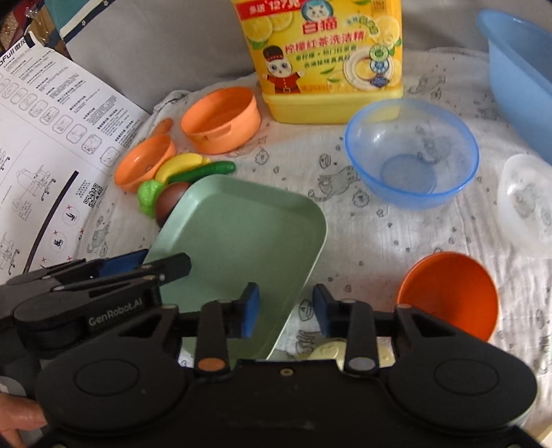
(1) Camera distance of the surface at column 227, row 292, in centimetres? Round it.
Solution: 17 centimetres
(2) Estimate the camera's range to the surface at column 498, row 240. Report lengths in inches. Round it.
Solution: 6 inches
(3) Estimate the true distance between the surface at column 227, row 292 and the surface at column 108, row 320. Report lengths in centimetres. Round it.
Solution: 9 centimetres
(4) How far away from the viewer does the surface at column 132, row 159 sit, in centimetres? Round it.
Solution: 30 centimetres
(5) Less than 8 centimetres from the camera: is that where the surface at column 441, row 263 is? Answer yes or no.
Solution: no
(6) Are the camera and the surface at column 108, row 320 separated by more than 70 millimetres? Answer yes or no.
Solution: yes
